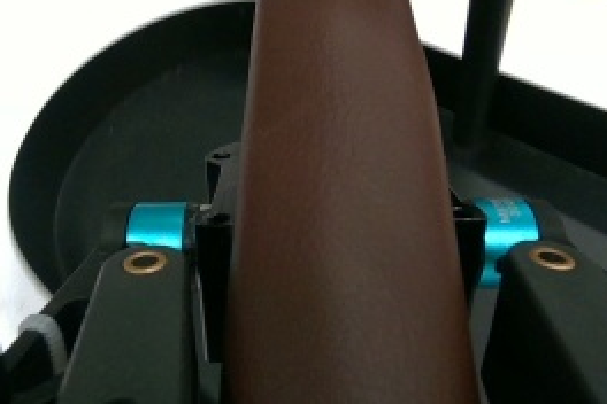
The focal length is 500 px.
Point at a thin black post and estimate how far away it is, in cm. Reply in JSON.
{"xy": [474, 90], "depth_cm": 17.1}
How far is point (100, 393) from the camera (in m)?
0.053
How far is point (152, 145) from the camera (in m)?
0.223
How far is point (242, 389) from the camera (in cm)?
6.5
